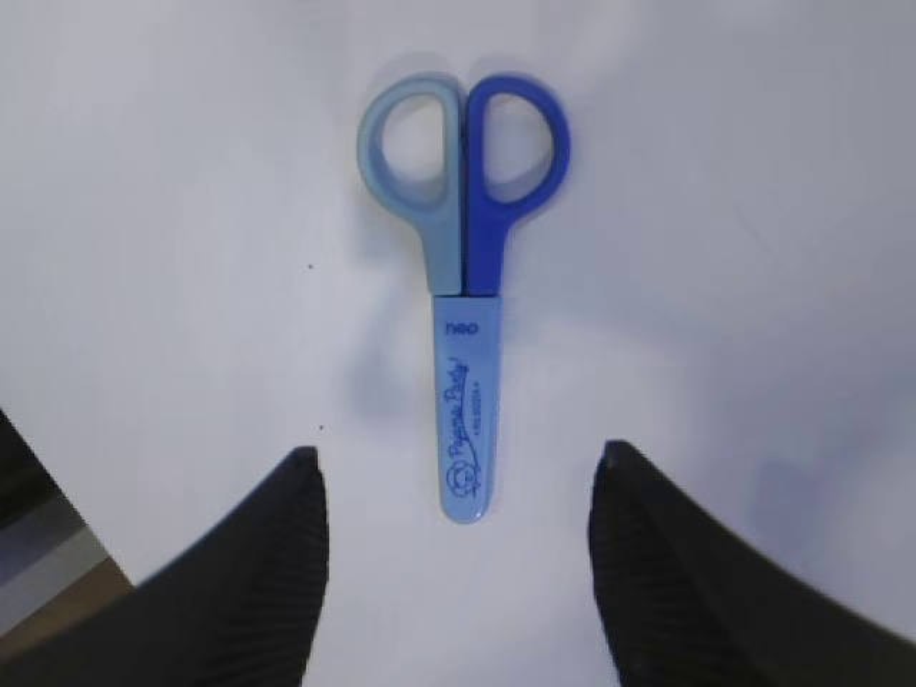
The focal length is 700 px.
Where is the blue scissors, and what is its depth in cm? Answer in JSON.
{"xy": [463, 228], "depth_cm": 18.8}
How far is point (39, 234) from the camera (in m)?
0.20
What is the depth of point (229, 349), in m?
0.20
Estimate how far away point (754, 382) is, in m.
0.20
